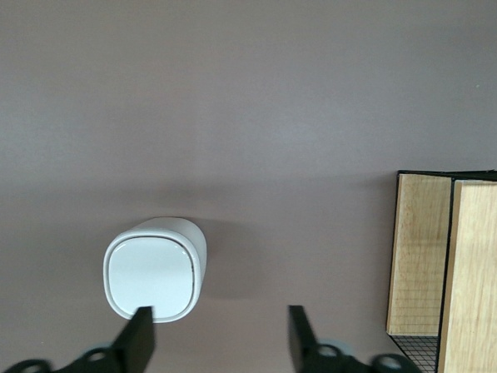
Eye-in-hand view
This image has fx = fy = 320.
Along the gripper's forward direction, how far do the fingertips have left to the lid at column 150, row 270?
27.2 centimeters.
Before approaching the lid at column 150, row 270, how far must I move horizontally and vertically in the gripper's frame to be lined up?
11.8 centimeters left; 7.7 centimeters down.
